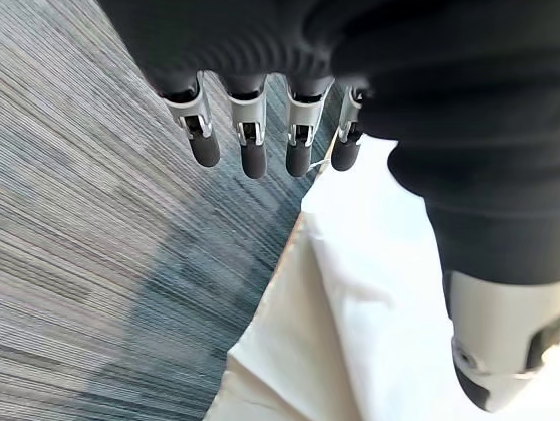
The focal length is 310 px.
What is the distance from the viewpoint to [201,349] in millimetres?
666

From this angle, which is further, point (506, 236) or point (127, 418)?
point (127, 418)

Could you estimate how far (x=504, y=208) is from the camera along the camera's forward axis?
59 millimetres

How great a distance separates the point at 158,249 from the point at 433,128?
2.007 feet

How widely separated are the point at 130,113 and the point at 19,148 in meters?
0.169

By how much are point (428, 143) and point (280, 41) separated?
0.036 metres

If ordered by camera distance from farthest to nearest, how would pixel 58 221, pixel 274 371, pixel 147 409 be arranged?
pixel 147 409, pixel 58 221, pixel 274 371

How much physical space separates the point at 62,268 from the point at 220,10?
0.575 metres

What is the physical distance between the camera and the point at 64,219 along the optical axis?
51.9cm

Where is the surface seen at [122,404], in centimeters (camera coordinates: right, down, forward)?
(-28.5, 35.2, 56.2)

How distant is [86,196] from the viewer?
0.538 meters

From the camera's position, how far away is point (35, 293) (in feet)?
1.620

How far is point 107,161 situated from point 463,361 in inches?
23.27

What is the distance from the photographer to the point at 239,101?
143 millimetres

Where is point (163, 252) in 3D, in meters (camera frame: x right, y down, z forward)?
(-0.223, 0.082, 0.613)

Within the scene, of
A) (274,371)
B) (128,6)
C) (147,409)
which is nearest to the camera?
(128,6)

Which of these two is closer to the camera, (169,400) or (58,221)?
(58,221)

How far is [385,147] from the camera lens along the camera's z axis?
45.8 cm

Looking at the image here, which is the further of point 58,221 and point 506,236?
point 58,221

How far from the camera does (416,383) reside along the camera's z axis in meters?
0.240

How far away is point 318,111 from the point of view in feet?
0.484

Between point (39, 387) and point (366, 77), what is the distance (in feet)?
2.136

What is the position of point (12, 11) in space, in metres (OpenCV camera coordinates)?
(-0.369, -0.274, 0.478)
